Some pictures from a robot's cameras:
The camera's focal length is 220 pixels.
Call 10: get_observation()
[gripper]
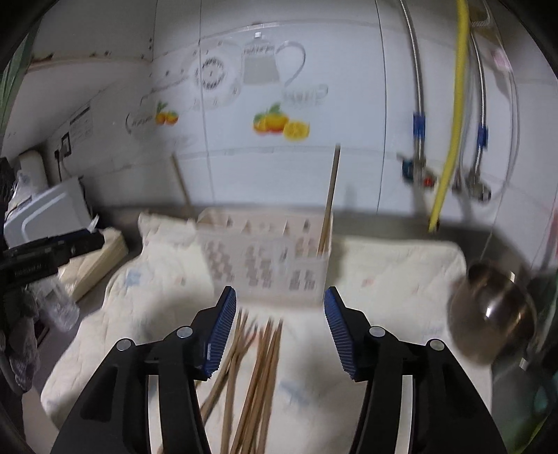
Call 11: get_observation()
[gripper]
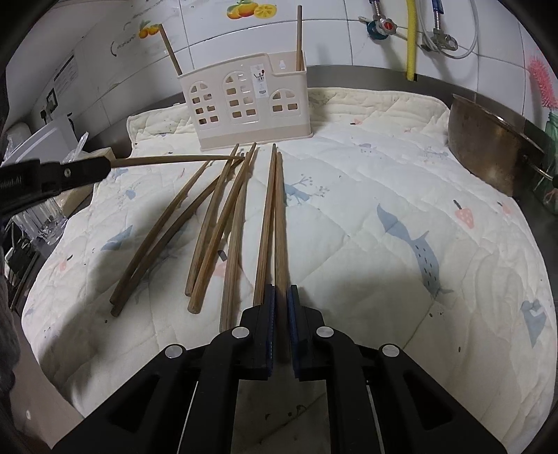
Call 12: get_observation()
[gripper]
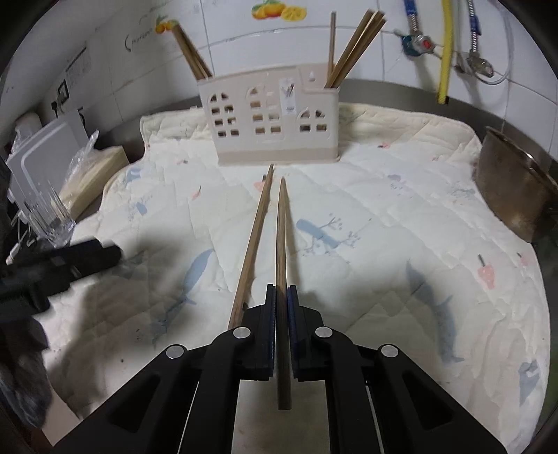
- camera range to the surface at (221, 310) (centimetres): 15
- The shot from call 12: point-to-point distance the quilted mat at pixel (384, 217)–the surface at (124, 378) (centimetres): 28
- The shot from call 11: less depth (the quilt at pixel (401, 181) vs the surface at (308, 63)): quilt at pixel (401, 181)
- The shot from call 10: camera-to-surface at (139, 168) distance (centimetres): 43
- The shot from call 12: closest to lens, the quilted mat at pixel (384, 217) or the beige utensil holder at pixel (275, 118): quilted mat
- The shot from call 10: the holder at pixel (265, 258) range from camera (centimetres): 28
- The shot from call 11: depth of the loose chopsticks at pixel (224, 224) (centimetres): 18
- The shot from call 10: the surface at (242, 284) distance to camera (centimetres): 32
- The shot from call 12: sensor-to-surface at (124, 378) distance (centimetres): 11
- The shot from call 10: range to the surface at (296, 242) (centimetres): 27
